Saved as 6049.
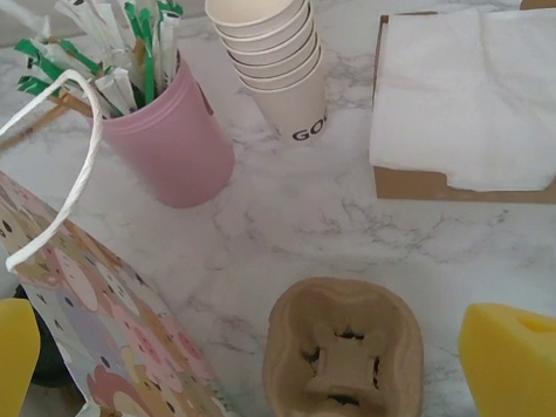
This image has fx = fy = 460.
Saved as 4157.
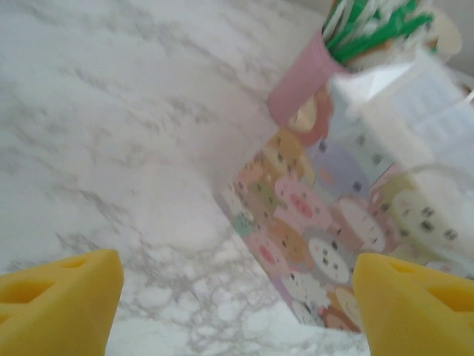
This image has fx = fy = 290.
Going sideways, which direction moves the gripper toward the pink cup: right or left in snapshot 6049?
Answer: Left.
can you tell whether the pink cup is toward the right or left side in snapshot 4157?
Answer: Right.
